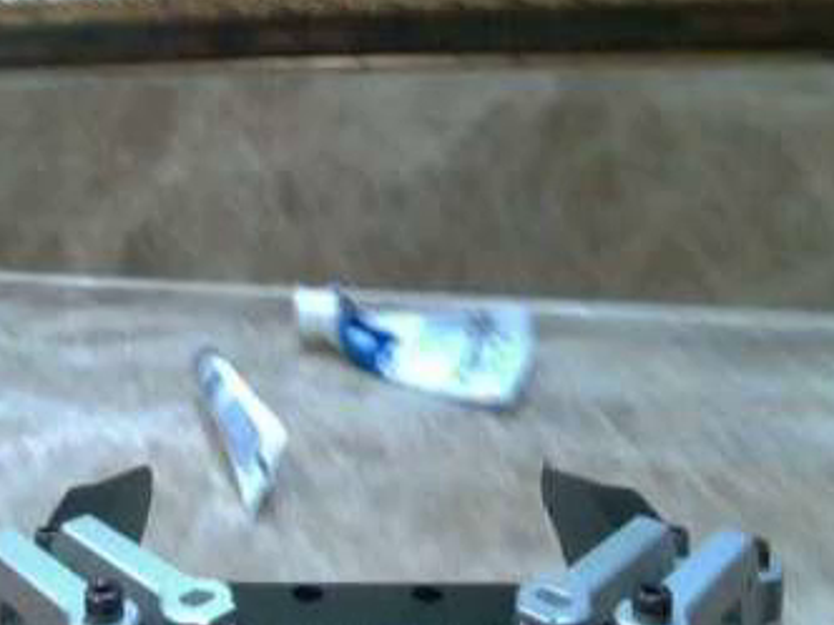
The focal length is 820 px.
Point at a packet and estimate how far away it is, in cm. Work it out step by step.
Pixel: (418, 345)
Endpoints: (303, 338), (531, 358)
Size in pixels = √((531 − 303)² + (358 − 338)²) = 229 px
Real size ≈ 12.5 cm
Distance from the camera = focal length × real size ÷ size in pixels = 820 × 12.5 ÷ 229 = 44.8 cm
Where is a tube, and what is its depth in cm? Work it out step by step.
Pixel: (239, 425)
Endpoints: (216, 437), (274, 412)
Size in pixels = √((274 − 216)² + (437 − 412)²) = 63 px
Real size ≈ 2.8 cm
Distance from the camera = focal length × real size ÷ size in pixels = 820 × 2.8 ÷ 63 = 36.4 cm
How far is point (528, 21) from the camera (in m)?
0.478
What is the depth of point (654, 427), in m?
0.379
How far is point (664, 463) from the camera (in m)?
0.357
